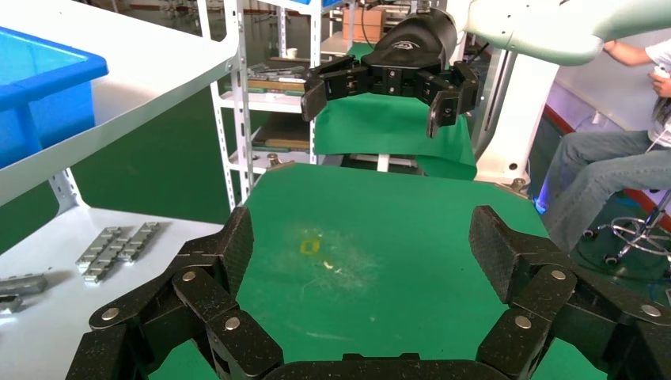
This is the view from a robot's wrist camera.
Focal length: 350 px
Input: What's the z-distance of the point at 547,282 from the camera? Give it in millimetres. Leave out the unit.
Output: 100
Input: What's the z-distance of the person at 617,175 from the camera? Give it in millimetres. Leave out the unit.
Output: 1333
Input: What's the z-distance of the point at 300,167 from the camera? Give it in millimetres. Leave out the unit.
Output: 772
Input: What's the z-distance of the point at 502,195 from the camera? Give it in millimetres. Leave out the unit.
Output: 720
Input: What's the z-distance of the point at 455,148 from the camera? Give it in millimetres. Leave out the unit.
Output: 1190
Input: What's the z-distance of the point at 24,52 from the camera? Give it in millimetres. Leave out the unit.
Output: 306
